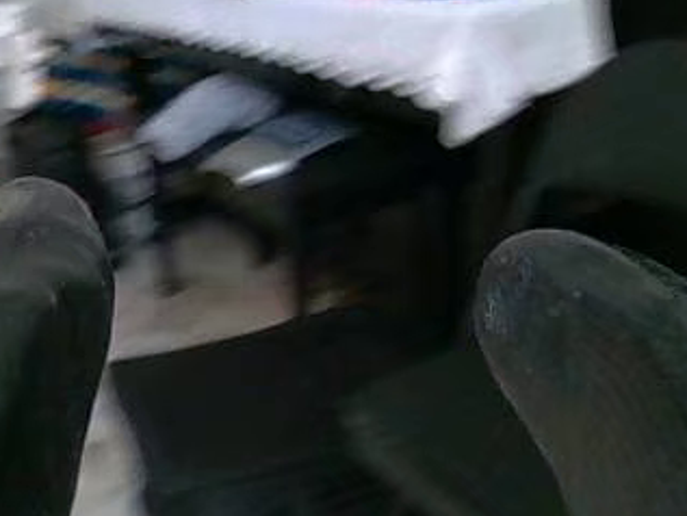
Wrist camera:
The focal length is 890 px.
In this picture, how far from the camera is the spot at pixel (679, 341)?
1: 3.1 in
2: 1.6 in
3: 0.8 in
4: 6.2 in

1: 3.1 in

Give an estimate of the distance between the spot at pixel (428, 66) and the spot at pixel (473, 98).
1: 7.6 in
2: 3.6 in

2: 3.6 in

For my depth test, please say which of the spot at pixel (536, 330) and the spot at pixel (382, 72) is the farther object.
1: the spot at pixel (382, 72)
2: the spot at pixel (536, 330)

1: the spot at pixel (382, 72)

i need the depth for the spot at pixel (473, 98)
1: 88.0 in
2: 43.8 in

2: 43.8 in

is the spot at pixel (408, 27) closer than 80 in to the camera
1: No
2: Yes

2: Yes

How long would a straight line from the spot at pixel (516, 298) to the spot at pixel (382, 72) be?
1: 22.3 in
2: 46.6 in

2: 46.6 in

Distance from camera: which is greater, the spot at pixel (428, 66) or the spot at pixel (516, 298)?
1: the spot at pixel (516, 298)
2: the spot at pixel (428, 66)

2: the spot at pixel (428, 66)

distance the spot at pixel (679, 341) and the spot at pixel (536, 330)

0.8 in

